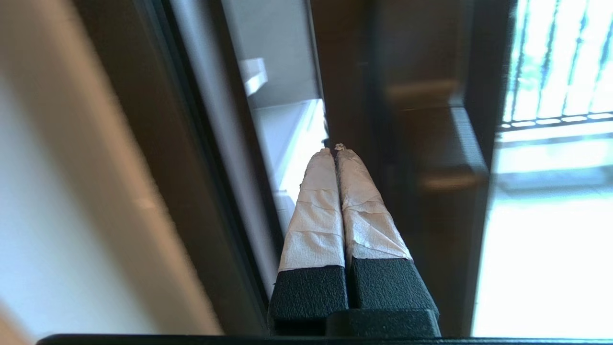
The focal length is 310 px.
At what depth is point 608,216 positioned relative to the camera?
1511 millimetres

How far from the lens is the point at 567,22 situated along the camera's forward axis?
1.482 m

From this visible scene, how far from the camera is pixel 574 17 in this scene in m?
1.470
